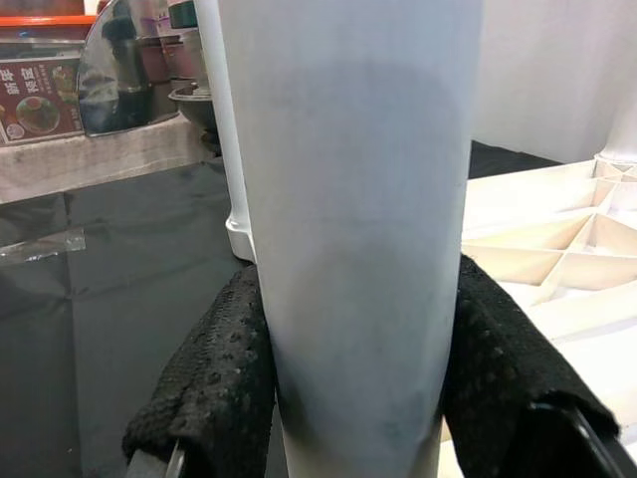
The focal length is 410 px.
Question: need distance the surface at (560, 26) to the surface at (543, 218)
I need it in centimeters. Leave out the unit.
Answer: 34.5

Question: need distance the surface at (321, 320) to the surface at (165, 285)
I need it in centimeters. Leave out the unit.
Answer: 33.5

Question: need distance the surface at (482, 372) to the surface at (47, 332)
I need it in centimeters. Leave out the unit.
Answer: 35.2

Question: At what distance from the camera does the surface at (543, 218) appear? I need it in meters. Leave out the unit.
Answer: 0.398

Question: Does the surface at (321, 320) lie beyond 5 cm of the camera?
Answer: Yes

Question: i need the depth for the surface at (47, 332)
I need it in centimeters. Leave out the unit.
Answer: 31.5

